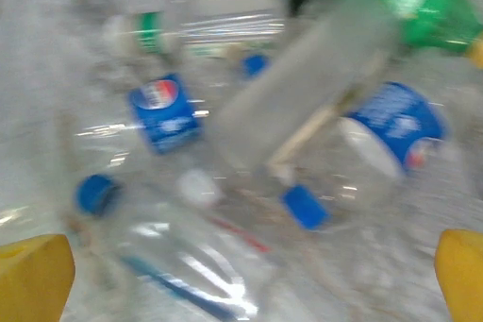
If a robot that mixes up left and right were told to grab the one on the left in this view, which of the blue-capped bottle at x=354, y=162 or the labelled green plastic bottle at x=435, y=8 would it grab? the labelled green plastic bottle
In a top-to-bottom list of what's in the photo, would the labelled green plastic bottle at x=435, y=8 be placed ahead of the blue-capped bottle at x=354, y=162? yes
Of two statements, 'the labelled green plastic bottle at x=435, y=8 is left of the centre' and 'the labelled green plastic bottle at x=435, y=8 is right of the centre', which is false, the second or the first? the first
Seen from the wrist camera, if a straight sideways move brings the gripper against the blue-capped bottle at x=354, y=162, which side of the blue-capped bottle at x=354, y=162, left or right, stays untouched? right
